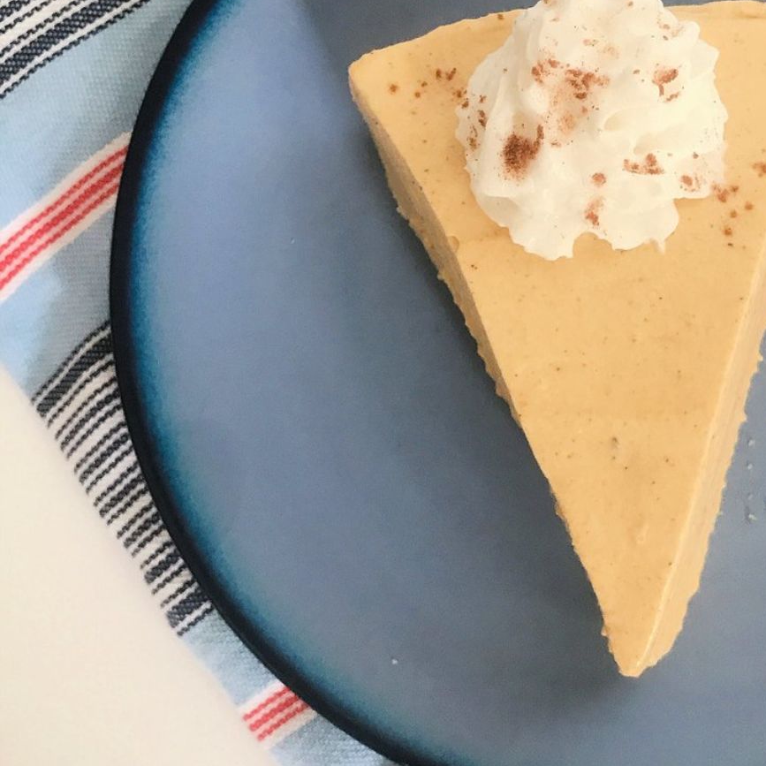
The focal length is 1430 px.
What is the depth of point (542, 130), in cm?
24.4
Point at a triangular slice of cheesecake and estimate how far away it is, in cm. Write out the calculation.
Location: (615, 312)
Endpoints: (643, 668), (678, 12)
Size in the image = √((678 − 643)² + (668 − 12)²) = 657 px
Real size ≈ 11.9 cm
Depth = focal length × real size / size in the image = 1430 × 11.9 / 657 = 25.9 cm
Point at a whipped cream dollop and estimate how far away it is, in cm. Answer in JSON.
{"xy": [593, 117], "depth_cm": 24.1}
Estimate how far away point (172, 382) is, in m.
0.27
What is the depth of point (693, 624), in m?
0.27
